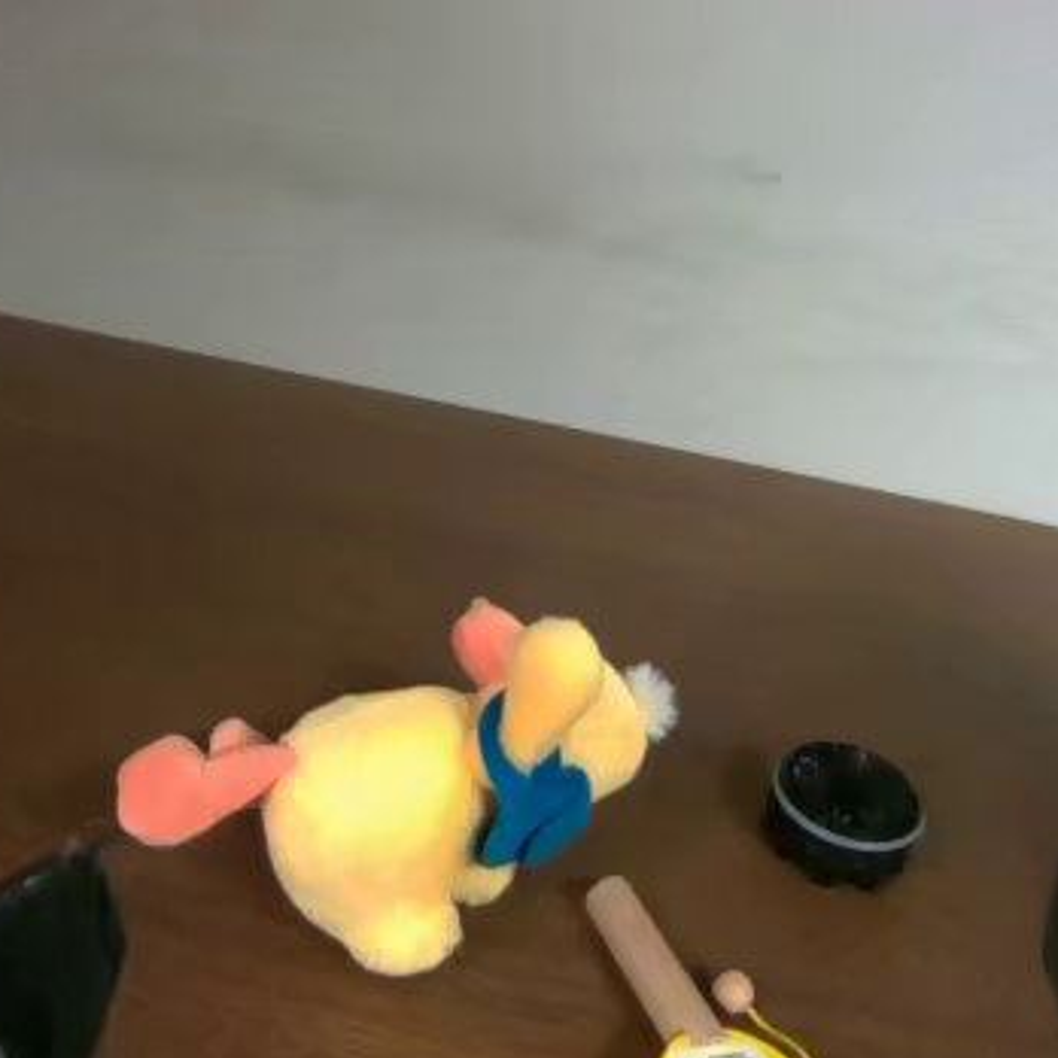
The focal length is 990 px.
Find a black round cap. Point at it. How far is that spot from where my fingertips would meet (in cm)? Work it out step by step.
Where the fingertips would meet: at (582, 899), depth ~ 9.5 cm
Black round cap: at (846, 813), depth ~ 34.2 cm
Forward = object depth - fingertip depth = 34.2 - 9.5 = 24.7 cm
Right of the fingertips ~ 8.9 cm
Down from the fingertips ~ 5.8 cm
Total distance = sqrt(forward**2 + right**2 + down**2) = sqrt(24.7**2 + 8.9**2 + 5.8**2) = 26.9 cm
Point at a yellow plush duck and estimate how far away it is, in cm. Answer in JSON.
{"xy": [421, 804], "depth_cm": 26.4}
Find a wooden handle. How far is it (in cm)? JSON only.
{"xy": [679, 989], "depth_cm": 27.2}
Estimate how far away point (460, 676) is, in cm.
40.0
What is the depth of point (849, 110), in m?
0.526
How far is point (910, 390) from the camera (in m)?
0.585
